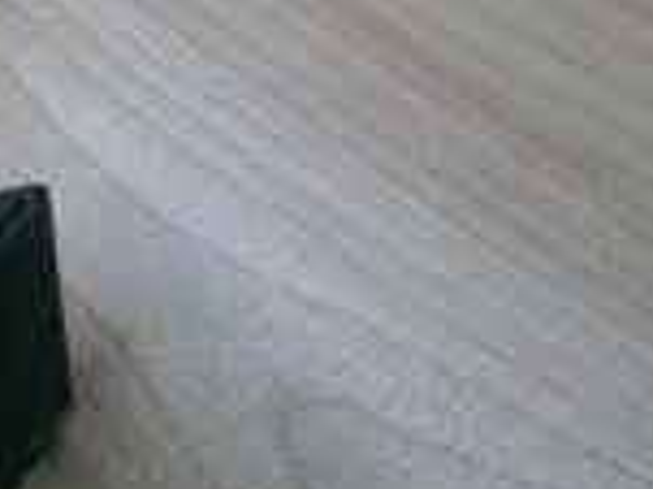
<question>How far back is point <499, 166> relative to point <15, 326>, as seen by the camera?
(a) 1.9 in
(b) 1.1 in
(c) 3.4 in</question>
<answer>b</answer>
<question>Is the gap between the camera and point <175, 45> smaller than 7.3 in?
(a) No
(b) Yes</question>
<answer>b</answer>
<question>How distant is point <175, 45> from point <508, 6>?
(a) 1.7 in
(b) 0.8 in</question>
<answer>a</answer>
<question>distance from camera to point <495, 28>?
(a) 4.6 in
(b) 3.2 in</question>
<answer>a</answer>
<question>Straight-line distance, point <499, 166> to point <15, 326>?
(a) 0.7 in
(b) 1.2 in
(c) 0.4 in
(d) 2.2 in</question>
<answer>d</answer>
